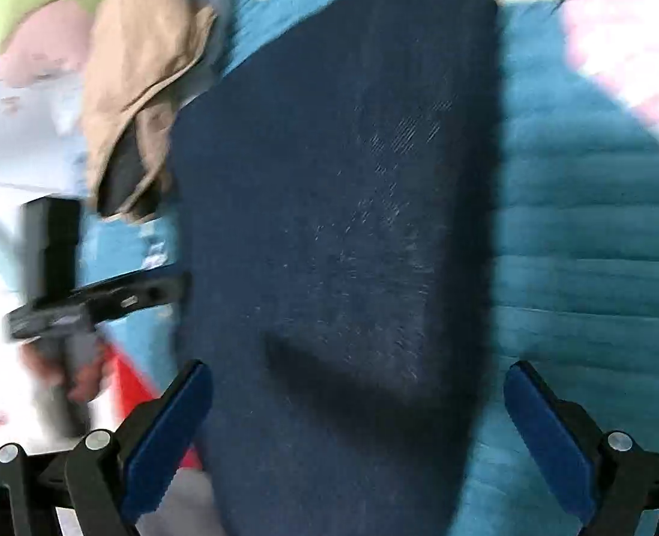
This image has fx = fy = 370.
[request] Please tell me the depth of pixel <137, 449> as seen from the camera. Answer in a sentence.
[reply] The depth of pixel <137, 449> is 6.6 centimetres.
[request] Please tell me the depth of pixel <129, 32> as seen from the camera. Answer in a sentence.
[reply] The depth of pixel <129, 32> is 24.5 centimetres.
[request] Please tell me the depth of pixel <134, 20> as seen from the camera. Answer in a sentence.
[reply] The depth of pixel <134, 20> is 24.2 centimetres.
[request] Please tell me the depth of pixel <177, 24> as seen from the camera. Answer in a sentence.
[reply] The depth of pixel <177, 24> is 23.9 centimetres.
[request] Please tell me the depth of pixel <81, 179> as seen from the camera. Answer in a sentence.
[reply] The depth of pixel <81, 179> is 112.4 centimetres.
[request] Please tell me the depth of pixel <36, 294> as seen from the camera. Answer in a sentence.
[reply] The depth of pixel <36, 294> is 16.6 centimetres.
